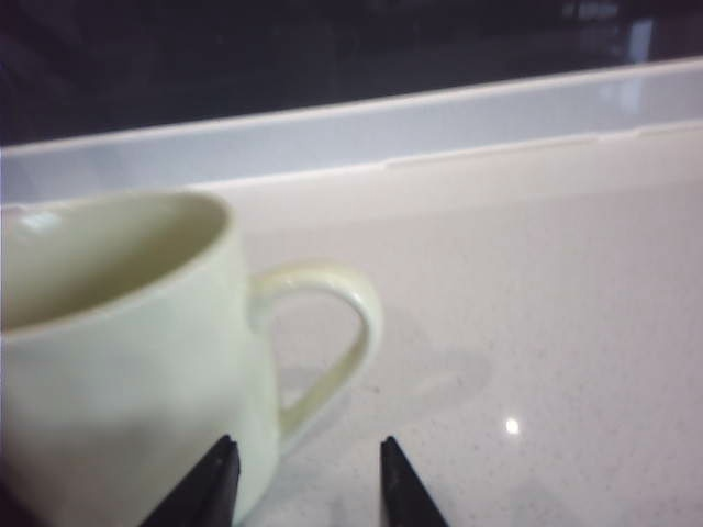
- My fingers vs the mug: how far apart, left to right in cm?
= left by 4.2
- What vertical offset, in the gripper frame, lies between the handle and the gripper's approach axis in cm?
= up by 0.5
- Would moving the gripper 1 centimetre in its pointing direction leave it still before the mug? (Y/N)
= Y
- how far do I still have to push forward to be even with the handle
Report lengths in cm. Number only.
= 5.4
